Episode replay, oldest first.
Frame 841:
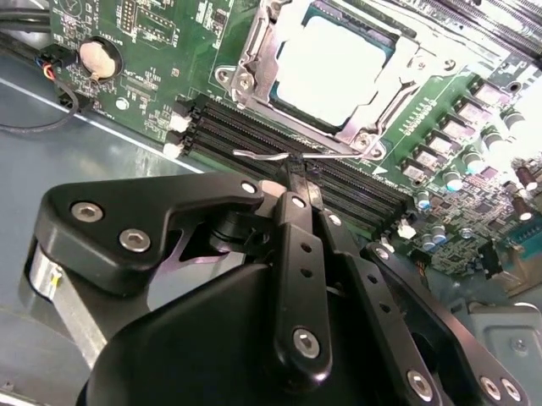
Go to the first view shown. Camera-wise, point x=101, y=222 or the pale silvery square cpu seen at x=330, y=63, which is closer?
point x=101, y=222
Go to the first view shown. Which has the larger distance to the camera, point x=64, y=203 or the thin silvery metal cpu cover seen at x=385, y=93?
the thin silvery metal cpu cover seen at x=385, y=93
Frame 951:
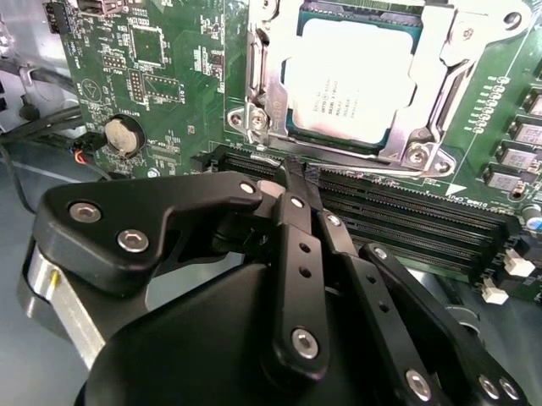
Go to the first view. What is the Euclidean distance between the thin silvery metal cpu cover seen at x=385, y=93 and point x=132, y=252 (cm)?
approx. 13.9 centimeters
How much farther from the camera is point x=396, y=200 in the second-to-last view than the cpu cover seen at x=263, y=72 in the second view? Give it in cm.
6.9 centimeters
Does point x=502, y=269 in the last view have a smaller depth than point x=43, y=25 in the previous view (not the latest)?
yes
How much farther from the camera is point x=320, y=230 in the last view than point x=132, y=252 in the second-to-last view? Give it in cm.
4.8 centimeters
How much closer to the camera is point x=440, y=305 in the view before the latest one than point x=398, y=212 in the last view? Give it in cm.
5.8 centimeters
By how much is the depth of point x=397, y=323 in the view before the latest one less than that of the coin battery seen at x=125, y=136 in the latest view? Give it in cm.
10.3 centimeters
